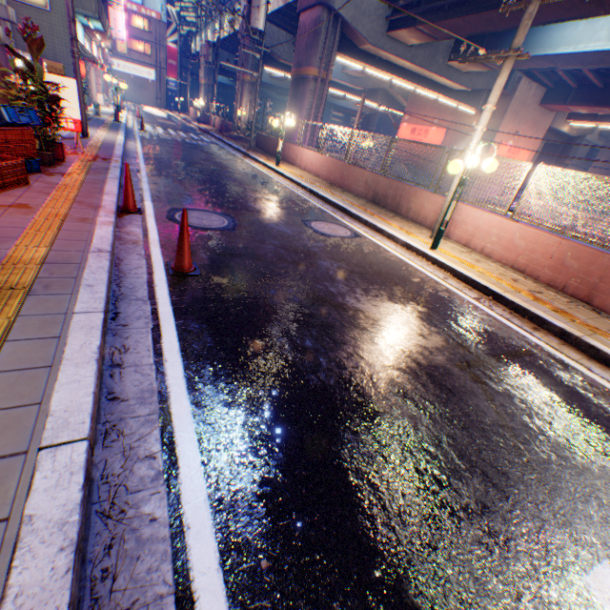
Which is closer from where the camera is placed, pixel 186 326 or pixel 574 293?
pixel 186 326

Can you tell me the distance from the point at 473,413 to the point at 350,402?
4.21 feet

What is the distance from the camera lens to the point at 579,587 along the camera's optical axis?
1858 mm

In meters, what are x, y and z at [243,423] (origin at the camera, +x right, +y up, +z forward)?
(-0.47, -0.91, 2.35)

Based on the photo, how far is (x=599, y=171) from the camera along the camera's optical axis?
38.6 meters

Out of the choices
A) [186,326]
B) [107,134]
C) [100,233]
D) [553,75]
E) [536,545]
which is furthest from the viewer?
[553,75]

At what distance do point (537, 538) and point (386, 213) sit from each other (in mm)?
9884

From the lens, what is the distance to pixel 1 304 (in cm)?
258

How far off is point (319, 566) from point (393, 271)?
523cm

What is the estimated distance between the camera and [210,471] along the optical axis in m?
1.98

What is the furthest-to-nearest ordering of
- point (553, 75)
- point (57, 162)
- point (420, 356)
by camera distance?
point (553, 75) > point (57, 162) > point (420, 356)

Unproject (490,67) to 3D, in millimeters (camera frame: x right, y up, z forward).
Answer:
(11852, 15204, 19500)

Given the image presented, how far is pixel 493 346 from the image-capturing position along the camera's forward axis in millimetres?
4297

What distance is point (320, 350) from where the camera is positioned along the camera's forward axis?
3361 mm

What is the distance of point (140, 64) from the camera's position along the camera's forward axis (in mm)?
49344

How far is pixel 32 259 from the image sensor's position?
3.29m

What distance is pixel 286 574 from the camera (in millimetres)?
1611

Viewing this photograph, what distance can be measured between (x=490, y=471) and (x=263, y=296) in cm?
301

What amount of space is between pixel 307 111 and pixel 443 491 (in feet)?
71.7

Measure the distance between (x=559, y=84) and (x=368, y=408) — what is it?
34725mm

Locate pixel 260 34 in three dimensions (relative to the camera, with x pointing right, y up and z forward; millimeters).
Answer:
(-2638, 16085, 18156)

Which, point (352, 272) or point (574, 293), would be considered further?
point (574, 293)

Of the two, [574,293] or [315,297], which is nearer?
[315,297]
